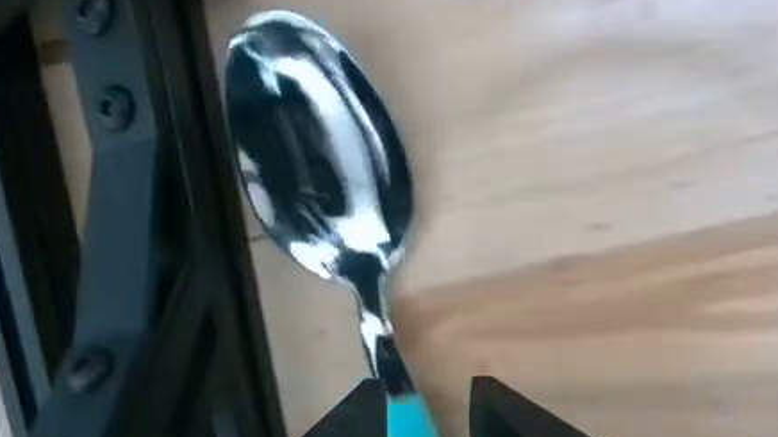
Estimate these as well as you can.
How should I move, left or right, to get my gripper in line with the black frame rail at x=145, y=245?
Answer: left
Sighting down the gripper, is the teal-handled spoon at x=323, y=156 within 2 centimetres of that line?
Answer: no
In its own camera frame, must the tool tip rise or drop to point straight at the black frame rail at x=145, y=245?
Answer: up
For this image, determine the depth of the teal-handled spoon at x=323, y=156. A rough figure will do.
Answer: 14 centimetres
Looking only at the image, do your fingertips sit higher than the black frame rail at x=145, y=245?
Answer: no
